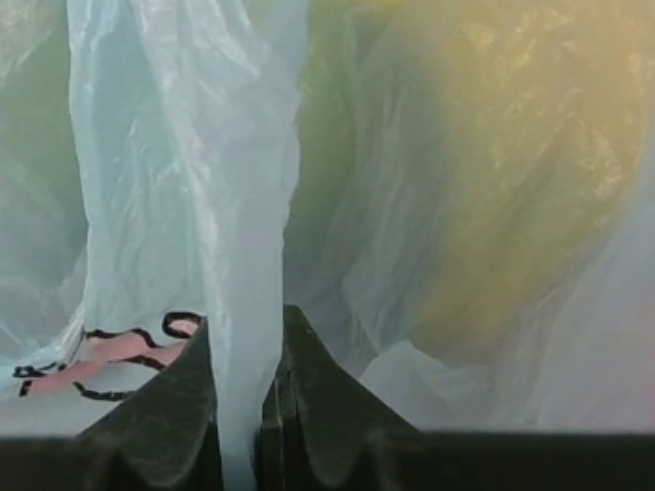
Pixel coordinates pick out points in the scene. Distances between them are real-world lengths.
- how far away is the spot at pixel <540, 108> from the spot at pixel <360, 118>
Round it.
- About 2 inches apart.
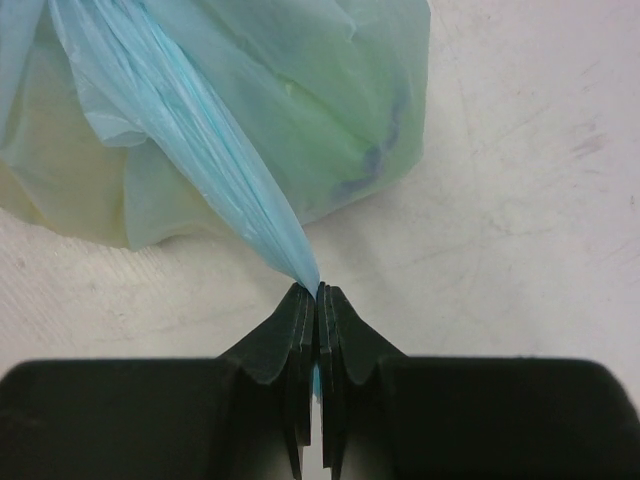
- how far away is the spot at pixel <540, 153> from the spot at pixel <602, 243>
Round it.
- About 3 inches apart.
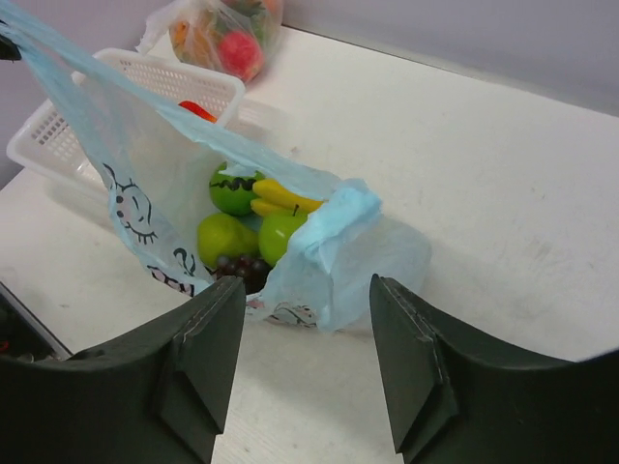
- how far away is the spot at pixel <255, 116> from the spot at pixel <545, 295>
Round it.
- About 21 inches apart.
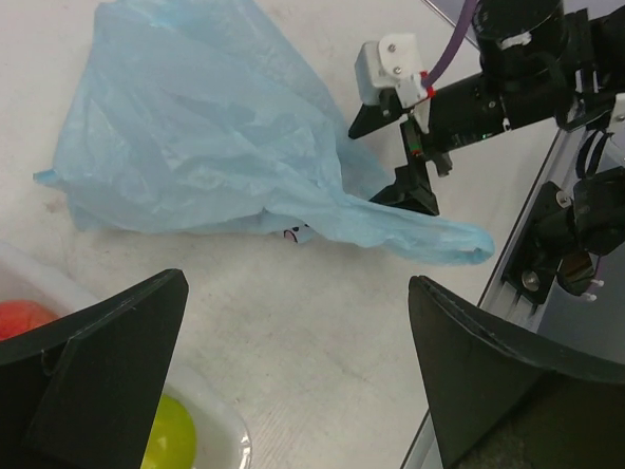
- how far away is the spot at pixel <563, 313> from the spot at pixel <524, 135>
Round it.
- About 11 inches apart.
